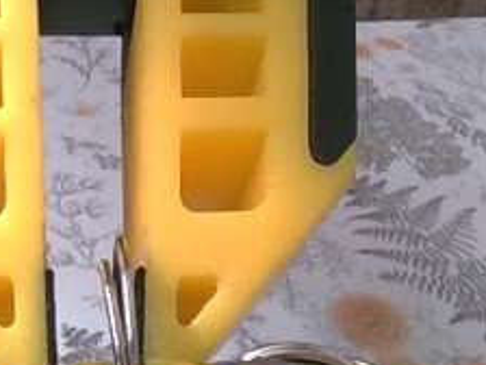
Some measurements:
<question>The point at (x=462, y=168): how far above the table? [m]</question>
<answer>approximately 0.000m</answer>
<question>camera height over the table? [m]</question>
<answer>approximately 0.328m</answer>
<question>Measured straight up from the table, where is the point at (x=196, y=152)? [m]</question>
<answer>approximately 0.268m</answer>
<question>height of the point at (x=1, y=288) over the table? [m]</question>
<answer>approximately 0.257m</answer>
